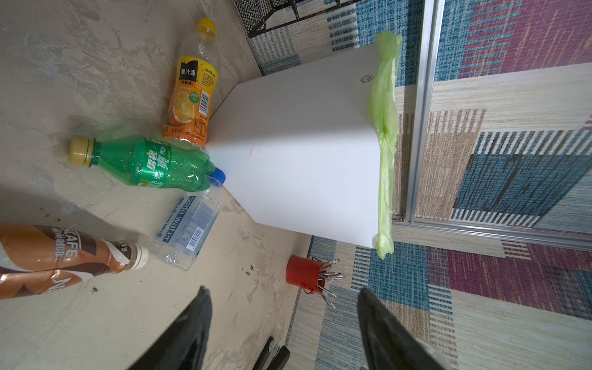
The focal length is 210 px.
If someone named the wrong side of the brown bottle at <50, 258> for the green bottle at <146, 162> from the camera's view, which side would a correction say: left or right?
right

Would the orange juice bottle at <198, 63> need a longer hook than the brown bottle at <50, 258> to pull it in to the camera?
yes

Camera's view: is leftward or rightward the way to push the green bottle at <146, 162> so it ends up touching the brown bottle at <50, 258>?
leftward

Suppose I mirror this picture across its horizontal axis. Would the orange juice bottle at <198, 63> then appear on the left or right?
left

If a banner gradually covered the image from the bottom up, which of the orange juice bottle at <198, 63> or the brown bottle at <50, 258> would be hidden first?
the brown bottle

Which of the brown bottle at <50, 258> or the orange juice bottle at <198, 63> would a ball rolled straight from the camera at constant speed hit first, if aimed at each in turn?
the brown bottle

